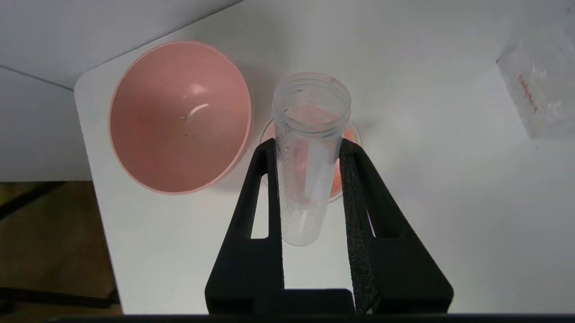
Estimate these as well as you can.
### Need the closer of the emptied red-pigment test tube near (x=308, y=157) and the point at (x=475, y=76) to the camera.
emptied red-pigment test tube near (x=308, y=157)

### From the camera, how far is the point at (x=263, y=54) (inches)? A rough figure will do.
14

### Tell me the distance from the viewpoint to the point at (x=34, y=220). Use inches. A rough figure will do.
52

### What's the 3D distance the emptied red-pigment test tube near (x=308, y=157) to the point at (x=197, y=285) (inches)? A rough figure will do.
12

